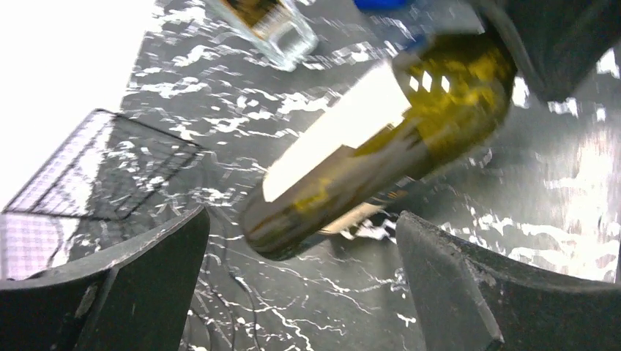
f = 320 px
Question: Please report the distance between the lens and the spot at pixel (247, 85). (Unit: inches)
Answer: 17.1

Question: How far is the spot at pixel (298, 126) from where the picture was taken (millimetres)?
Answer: 381

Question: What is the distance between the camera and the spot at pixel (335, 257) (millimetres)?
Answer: 323

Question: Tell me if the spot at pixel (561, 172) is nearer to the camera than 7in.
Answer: No.

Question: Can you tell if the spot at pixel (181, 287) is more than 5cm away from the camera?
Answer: Yes.

